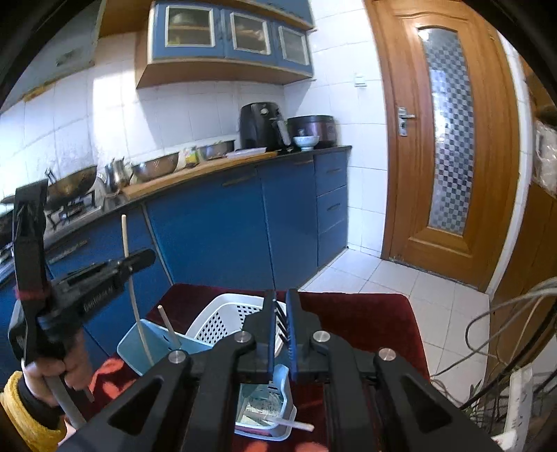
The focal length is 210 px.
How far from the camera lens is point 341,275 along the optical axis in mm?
1378

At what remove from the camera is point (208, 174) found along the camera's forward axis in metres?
0.661

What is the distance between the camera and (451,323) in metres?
0.816

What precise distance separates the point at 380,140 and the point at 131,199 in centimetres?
133.5

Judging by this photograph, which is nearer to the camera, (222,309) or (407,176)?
(222,309)

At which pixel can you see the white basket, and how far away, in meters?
(223,313), 0.340 meters

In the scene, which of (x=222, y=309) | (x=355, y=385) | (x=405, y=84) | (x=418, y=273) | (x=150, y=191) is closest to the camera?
(x=355, y=385)

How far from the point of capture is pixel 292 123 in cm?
119.8

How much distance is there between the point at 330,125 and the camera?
1180 millimetres

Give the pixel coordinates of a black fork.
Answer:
[280,322]

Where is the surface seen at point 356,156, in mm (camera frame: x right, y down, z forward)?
(520, -572, 1295)

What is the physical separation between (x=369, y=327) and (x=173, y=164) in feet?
2.678

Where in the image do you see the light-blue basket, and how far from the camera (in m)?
[139, 342], 0.205 m

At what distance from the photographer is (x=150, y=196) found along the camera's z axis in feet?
1.805

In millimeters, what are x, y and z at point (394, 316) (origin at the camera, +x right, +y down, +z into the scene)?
(219, 142, 346)

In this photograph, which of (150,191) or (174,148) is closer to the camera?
(150,191)

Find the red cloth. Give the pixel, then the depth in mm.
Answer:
(366, 313), 369 mm

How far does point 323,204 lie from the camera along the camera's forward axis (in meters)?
1.247

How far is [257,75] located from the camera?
3.456ft

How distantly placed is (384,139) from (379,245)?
754mm

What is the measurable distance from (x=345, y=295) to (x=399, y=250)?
1.161 meters
